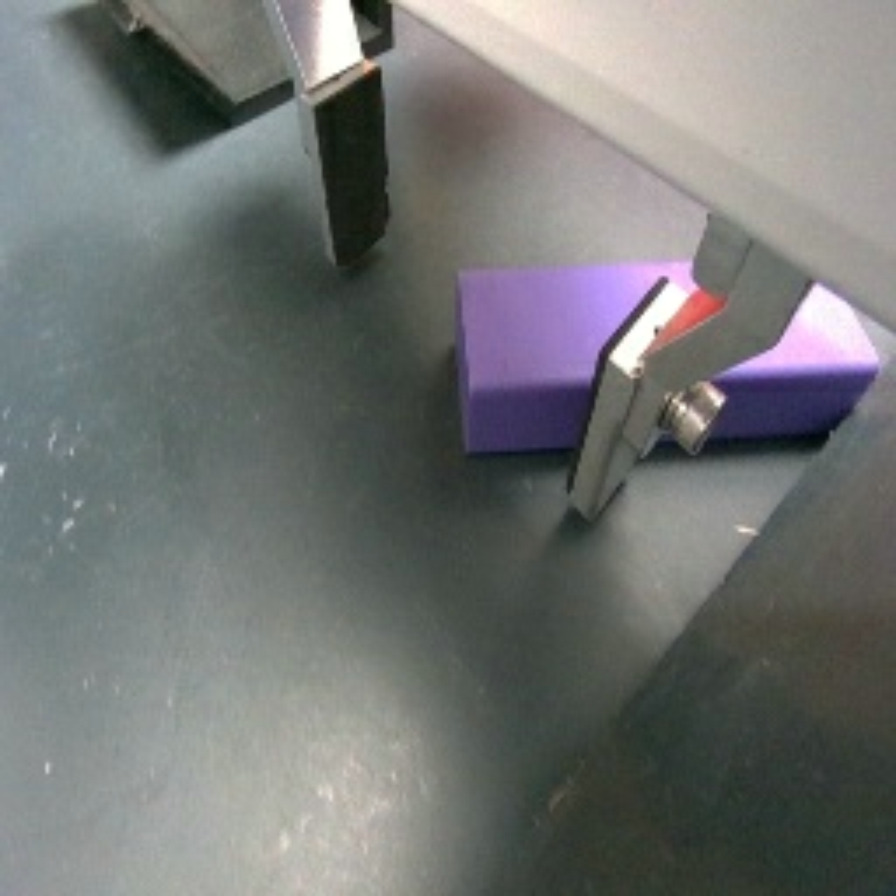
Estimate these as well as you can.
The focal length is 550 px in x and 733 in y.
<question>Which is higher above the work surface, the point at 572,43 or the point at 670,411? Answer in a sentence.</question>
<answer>Of the point at 572,43 and the point at 670,411, the point at 572,43 is higher.</answer>
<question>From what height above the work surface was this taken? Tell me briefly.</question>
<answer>The lens's height over the work surface is 115 mm.</answer>
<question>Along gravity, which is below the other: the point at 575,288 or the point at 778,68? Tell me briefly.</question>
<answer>The one that's lower is the point at 575,288.</answer>
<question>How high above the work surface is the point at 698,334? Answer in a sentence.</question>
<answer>Relative to the work surface, the height of the point at 698,334 is 48 mm.</answer>
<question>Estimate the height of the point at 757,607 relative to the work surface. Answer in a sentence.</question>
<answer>Measured up from the work surface, the point at 757,607 is at 16 mm.</answer>
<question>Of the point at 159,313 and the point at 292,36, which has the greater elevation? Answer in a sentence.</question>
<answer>Of the point at 159,313 and the point at 292,36, the point at 292,36 is higher.</answer>
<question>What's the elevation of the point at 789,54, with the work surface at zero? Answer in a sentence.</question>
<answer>Relative to the work surface, the height of the point at 789,54 is 89 mm.</answer>
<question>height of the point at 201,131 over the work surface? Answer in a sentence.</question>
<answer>Relative to the work surface, the height of the point at 201,131 is 0 mm.</answer>
